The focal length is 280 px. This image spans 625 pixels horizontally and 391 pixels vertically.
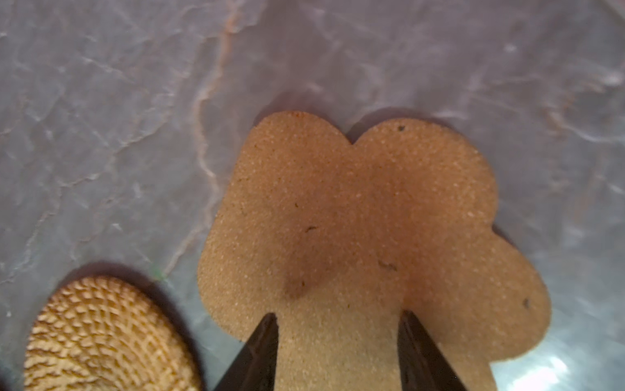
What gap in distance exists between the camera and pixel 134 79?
135mm

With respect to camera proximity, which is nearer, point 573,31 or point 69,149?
point 573,31

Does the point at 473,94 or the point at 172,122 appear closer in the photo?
the point at 473,94

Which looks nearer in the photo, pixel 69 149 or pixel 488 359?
pixel 488 359

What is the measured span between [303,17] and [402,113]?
0.054 meters

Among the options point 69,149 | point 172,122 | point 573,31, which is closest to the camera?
point 573,31

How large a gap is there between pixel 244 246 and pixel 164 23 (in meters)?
0.102

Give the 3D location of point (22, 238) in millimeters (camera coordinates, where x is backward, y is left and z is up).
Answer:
(-166, 159, -21)

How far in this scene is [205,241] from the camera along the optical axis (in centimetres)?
13.0

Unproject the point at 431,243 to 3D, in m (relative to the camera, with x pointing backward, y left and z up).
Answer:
(-0.093, -0.041, -0.015)

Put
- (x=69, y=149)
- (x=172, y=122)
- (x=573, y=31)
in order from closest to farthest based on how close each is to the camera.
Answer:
(x=573, y=31) → (x=172, y=122) → (x=69, y=149)

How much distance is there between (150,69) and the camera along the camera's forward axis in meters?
0.132

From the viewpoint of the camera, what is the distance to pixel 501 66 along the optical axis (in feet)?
0.287

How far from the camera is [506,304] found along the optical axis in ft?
0.289

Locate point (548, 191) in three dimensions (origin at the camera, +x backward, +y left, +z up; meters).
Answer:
(-0.086, -0.079, 0.001)

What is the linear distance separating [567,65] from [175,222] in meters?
0.164

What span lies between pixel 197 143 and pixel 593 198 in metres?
0.151

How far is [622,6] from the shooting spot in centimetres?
7.6

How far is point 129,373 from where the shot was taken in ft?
0.466

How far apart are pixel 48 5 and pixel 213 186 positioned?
5.22 inches

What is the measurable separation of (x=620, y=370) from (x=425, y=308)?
0.062 meters

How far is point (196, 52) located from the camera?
12.4 cm

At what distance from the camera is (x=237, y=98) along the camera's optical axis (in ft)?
0.392
